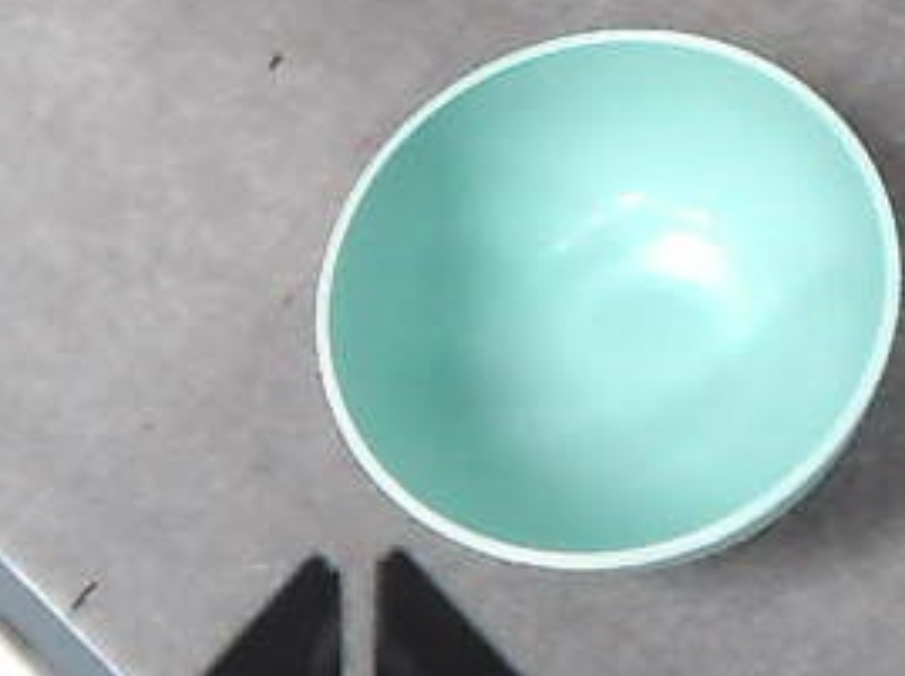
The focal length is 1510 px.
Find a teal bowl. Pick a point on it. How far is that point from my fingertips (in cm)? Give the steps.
Where the fingertips would meet: pixel (361, 605), depth: about 12.3 cm
Teal bowl: pixel (610, 287), depth: about 36.7 cm
Ahead = object depth - fingertip depth = 36.7 - 12.3 = 24.4 cm
Right of the fingertips: about 6.2 cm
Down from the fingertips: about -1.8 cm
Total distance = sqrt(ahead^2 + right^2 + down^2) = sqrt(24.4^2 + 6.2^2 + (-1.8)^2) = 25.2 cm
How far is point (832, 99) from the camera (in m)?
0.370
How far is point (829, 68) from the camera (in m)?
0.373
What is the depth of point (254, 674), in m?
0.099
